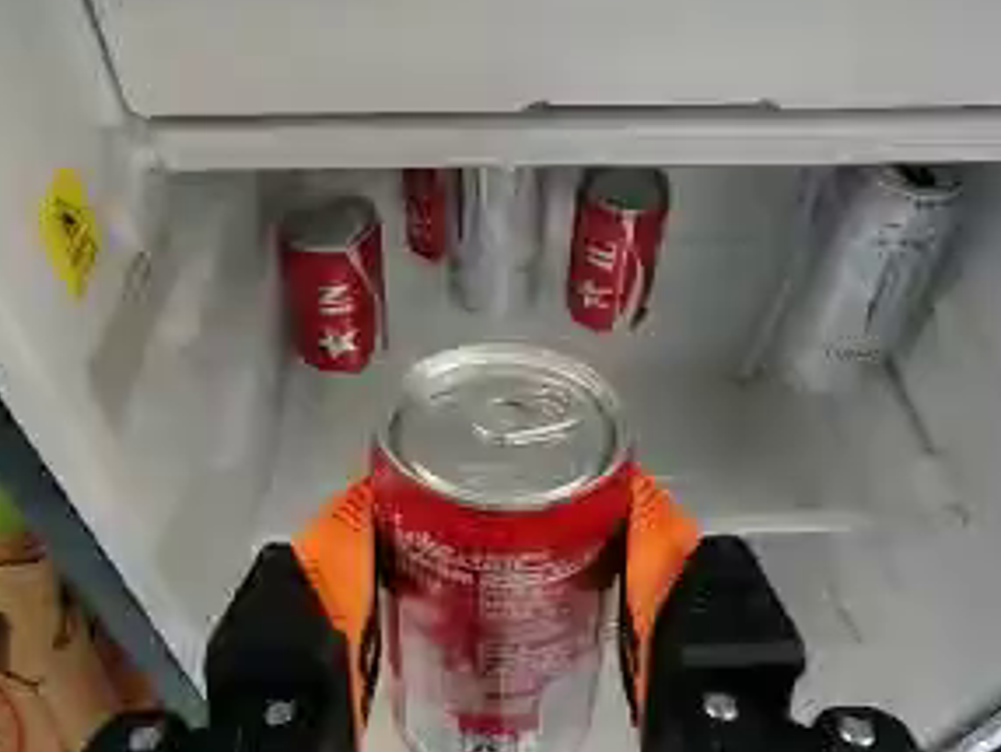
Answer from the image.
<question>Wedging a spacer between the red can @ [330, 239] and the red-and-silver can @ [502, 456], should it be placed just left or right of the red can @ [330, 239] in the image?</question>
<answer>right</answer>
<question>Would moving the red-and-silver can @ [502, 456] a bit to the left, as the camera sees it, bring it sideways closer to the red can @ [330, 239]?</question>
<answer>yes</answer>
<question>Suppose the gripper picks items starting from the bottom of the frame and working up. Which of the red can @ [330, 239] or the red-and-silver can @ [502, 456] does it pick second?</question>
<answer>the red can</answer>
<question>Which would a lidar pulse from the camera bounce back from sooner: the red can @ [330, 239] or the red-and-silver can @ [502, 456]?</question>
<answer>the red-and-silver can</answer>
